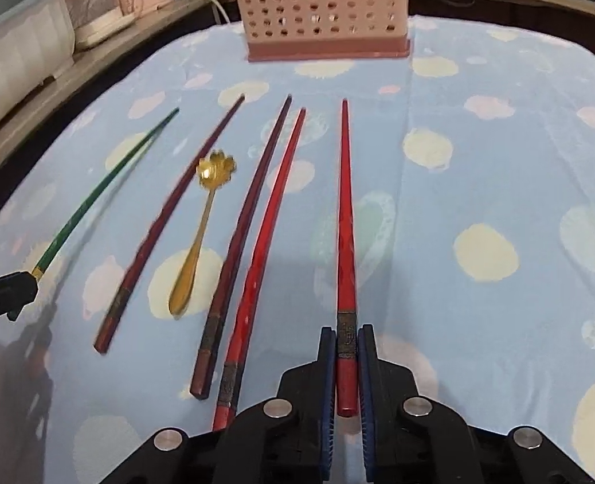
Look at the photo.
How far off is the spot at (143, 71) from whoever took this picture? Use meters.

0.444 m

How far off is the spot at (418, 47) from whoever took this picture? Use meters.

0.335 m

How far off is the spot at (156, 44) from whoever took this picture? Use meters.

0.595 m

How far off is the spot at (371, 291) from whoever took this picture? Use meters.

0.159 m

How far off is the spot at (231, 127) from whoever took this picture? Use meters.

0.274 m

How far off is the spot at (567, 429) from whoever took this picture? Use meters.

0.096 m

